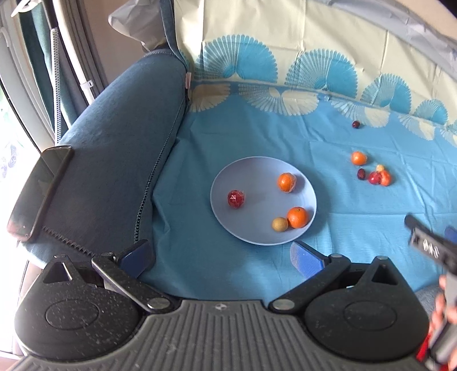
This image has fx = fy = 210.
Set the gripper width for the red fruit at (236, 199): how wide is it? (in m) Close to 0.031 m.
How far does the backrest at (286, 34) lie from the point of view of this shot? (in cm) The depth is 50.1 cm.
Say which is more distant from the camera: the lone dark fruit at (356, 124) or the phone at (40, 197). It would be the lone dark fruit.
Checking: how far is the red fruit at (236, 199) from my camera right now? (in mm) I'd say 377 mm.
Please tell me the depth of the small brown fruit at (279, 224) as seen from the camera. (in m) 0.348 m from the camera.
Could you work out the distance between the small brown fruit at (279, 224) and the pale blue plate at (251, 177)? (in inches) About 4.8 in.
